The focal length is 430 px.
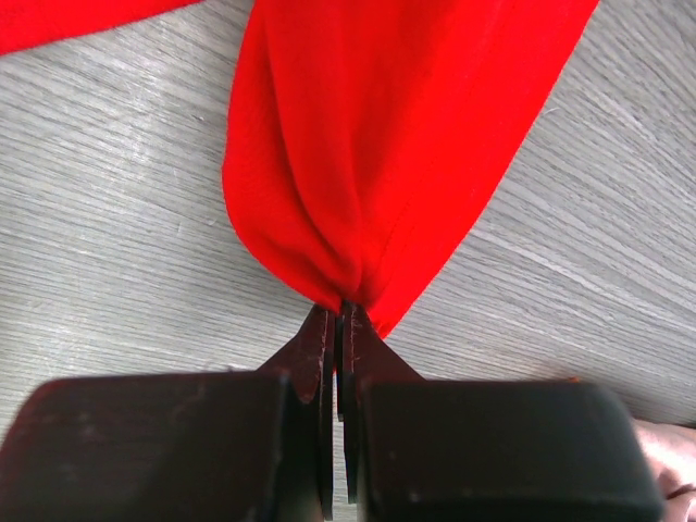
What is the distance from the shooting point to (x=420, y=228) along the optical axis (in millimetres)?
137

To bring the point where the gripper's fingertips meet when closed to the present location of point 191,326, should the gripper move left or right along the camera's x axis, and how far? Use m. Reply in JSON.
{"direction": "left", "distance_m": 0.051}

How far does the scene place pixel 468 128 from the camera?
0.407ft

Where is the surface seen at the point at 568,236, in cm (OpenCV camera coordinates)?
(8.2, -0.9, 15.9)

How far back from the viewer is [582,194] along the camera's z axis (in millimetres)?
149

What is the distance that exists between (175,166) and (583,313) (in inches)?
6.80

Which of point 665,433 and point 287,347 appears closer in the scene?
point 287,347

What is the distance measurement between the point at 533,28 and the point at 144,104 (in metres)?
0.103

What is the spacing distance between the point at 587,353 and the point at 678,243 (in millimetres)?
63

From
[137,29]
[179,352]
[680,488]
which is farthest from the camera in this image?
[680,488]

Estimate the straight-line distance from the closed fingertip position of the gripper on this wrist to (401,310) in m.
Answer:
0.022

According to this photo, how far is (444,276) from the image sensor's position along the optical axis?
0.513ft

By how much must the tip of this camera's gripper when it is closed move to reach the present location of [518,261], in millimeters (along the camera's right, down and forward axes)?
(66, -18, 11)

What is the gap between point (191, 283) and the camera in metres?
0.135

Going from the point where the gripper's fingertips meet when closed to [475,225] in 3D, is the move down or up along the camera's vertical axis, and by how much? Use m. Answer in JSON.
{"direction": "up", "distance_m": 0.030}

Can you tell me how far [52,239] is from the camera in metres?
0.118

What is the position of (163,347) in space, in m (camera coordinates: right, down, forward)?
(-0.064, 0.030, 0.146)

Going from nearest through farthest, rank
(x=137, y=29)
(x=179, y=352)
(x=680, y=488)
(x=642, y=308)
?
(x=137, y=29)
(x=179, y=352)
(x=642, y=308)
(x=680, y=488)

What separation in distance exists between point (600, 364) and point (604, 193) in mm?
103

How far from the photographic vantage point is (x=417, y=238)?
0.454ft

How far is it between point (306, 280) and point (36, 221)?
7.5 centimetres

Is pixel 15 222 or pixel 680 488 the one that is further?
pixel 680 488

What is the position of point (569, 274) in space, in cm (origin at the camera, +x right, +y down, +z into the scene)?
(8.9, 0.6, 17.1)

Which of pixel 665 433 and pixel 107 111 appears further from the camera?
pixel 665 433

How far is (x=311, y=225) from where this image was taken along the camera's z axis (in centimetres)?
12.5

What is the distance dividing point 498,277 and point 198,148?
0.115 meters

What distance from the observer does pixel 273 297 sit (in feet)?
0.475
